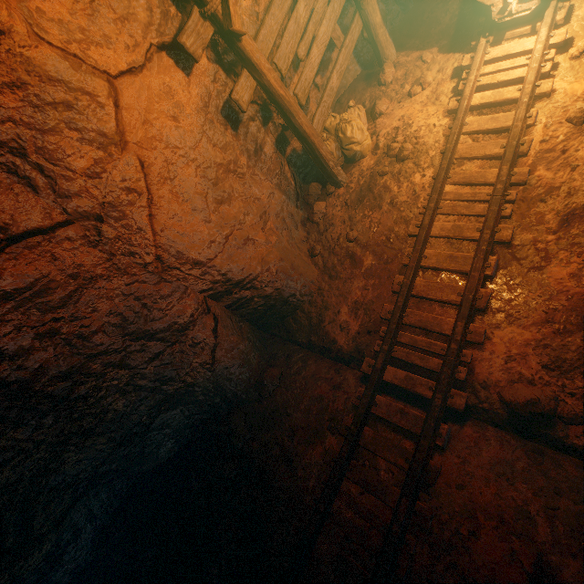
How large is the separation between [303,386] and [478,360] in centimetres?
219

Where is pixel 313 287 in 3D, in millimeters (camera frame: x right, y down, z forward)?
(347, -66, 4719)

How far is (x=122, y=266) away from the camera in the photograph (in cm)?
310

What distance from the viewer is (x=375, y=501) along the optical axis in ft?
9.96

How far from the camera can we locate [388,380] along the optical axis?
11.6ft

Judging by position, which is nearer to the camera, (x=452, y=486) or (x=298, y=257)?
(x=452, y=486)

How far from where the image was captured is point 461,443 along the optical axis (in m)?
3.05

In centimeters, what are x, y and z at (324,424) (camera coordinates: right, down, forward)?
(41, 169, 371)

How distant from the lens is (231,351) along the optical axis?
163 inches

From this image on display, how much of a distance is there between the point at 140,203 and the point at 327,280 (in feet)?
9.17

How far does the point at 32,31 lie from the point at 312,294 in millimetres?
3907

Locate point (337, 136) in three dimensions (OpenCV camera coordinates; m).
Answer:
(0.76, -2.62, 4.91)

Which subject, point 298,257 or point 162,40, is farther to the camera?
point 298,257

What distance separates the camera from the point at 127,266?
3127mm

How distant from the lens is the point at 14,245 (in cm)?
243

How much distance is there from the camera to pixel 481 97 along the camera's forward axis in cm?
410

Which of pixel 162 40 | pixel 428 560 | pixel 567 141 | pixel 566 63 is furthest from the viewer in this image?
pixel 566 63

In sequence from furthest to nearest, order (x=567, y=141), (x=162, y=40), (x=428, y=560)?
(x=567, y=141)
(x=162, y=40)
(x=428, y=560)

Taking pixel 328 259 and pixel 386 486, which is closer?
pixel 386 486

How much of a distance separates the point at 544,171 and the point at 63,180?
5076 mm

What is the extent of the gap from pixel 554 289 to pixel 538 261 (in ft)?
1.23

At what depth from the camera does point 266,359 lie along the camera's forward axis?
15.3 feet

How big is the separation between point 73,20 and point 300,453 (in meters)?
4.82
